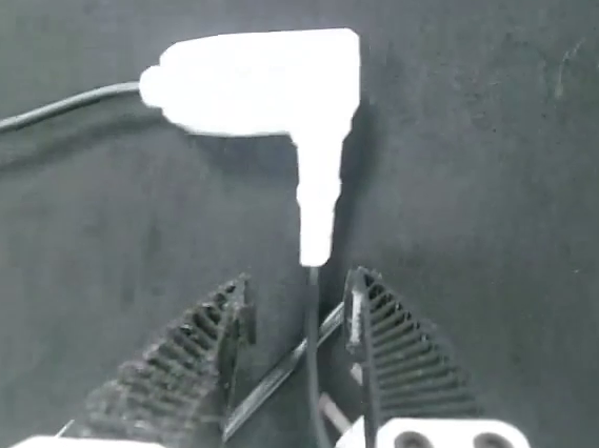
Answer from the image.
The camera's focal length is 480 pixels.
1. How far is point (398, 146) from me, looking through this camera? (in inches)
5.9
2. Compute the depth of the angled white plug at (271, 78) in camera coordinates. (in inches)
4.8
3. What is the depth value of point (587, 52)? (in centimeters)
15.1
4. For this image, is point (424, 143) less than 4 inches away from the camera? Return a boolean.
false
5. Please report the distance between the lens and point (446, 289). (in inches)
5.8
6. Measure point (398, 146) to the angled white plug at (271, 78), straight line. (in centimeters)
4.8
